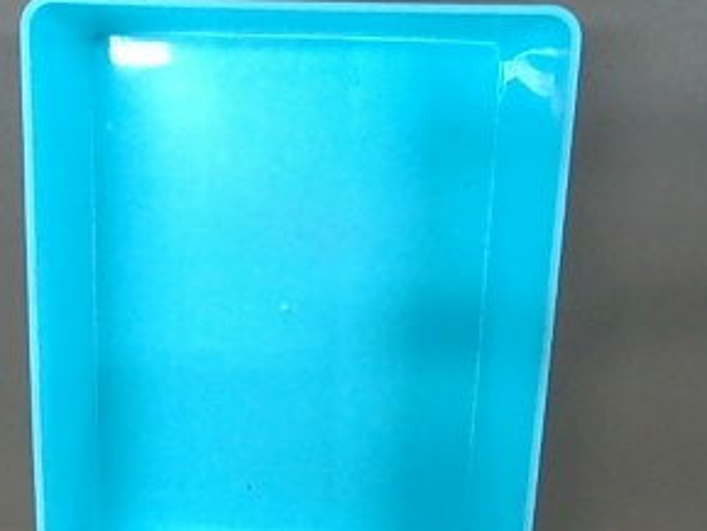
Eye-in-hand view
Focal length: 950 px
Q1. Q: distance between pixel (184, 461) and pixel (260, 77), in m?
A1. It's about 0.224 metres.

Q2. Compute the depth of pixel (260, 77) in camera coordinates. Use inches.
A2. It's 20.1 inches away.

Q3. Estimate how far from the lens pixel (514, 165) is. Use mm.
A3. 498 millimetres, roughly.

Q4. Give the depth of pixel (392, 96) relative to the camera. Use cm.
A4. Roughly 51.8 centimetres from the viewpoint.

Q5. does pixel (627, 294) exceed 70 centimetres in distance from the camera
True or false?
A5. false

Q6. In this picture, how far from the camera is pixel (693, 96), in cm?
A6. Estimated at 53.2 centimetres.

